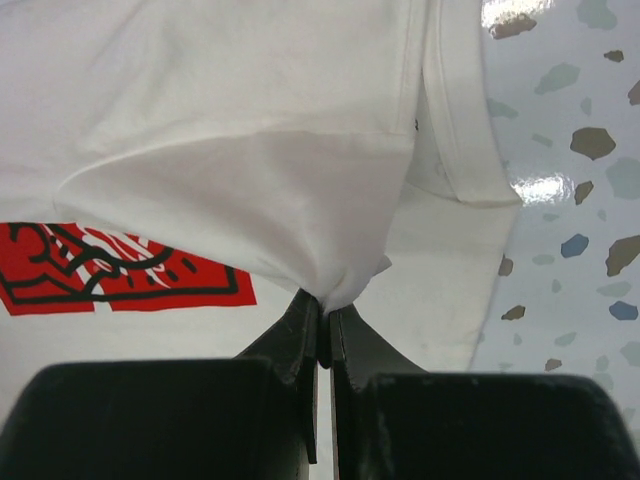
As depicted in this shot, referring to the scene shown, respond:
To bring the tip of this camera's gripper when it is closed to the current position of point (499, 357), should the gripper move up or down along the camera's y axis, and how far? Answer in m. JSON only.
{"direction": "down", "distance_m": 0.056}

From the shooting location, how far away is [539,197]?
0.714ft

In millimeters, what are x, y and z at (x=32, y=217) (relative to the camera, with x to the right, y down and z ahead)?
(-215, -21, 283)

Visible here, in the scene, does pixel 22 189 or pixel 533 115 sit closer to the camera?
pixel 533 115

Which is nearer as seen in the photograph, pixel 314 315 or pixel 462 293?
pixel 314 315

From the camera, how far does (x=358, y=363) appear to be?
0.245 feet

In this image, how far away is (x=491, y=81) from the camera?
203mm

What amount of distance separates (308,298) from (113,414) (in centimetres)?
9.4

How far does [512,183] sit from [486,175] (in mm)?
15

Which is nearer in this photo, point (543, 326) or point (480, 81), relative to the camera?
point (480, 81)

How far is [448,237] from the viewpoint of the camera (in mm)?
238

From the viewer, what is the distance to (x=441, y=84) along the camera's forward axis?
209mm

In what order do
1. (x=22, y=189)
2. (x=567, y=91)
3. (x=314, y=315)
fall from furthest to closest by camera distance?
(x=22, y=189), (x=567, y=91), (x=314, y=315)

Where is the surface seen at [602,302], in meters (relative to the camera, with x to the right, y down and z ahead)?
(0.163, 0.033, 0.230)

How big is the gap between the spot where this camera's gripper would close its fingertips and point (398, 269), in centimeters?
11.4

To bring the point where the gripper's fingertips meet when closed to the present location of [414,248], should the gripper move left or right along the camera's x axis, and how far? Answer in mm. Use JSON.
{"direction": "right", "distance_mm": 55}

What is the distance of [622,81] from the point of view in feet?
0.622

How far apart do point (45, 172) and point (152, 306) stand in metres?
0.121

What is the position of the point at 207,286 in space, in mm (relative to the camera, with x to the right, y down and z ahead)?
(-90, 30, 295)

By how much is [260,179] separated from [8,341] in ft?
1.107

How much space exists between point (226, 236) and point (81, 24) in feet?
0.500

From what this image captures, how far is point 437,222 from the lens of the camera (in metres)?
0.237

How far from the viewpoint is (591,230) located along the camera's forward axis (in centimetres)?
21.7

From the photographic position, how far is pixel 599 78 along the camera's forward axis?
0.191m

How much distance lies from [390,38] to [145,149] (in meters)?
0.157

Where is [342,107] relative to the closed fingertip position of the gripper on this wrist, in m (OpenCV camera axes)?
(0.009, -0.094, 0.067)

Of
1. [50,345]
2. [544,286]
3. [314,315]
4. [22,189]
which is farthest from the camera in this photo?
[50,345]
